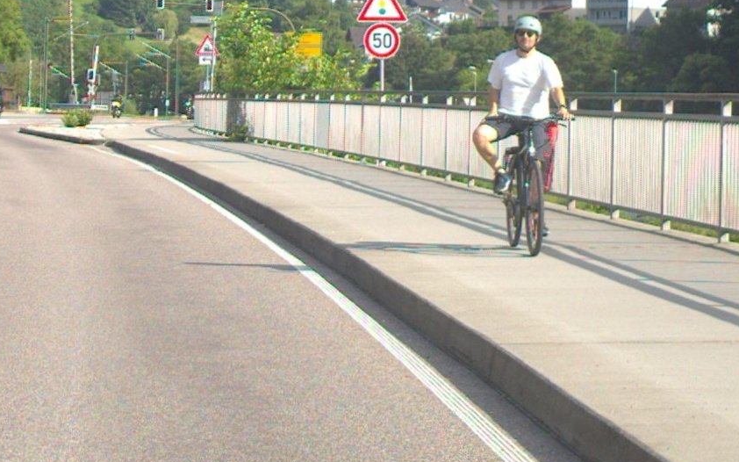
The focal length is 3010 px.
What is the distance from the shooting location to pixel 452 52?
163ft

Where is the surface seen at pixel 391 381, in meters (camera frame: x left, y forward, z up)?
(-0.11, 15.33, -0.76)

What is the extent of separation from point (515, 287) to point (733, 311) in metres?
2.22

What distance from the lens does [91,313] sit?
765 inches

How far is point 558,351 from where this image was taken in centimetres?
1496

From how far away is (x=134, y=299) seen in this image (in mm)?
20564

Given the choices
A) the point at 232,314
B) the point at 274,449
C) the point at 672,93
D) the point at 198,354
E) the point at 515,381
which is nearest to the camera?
the point at 274,449

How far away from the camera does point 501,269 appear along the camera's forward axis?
69.3 ft

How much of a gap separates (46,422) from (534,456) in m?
2.29

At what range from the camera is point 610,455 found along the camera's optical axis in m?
12.0

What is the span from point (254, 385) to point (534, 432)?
2339 mm

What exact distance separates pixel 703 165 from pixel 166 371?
11.1 meters

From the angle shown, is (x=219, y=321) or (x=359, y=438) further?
(x=219, y=321)

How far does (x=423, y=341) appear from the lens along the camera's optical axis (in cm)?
1767

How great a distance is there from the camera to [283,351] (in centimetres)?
1703

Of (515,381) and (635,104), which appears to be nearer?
(515,381)

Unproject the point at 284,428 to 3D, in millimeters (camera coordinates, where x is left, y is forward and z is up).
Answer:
(377, 13361, -866)

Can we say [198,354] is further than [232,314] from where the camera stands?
No

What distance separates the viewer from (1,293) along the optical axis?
20969 mm

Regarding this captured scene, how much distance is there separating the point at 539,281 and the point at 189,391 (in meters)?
5.60

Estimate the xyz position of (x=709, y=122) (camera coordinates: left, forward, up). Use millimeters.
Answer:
(-2880, 25690, 914)

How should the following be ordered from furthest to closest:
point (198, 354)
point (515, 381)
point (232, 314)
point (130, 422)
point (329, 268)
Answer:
point (329, 268), point (232, 314), point (198, 354), point (515, 381), point (130, 422)

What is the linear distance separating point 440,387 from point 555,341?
2.89ft
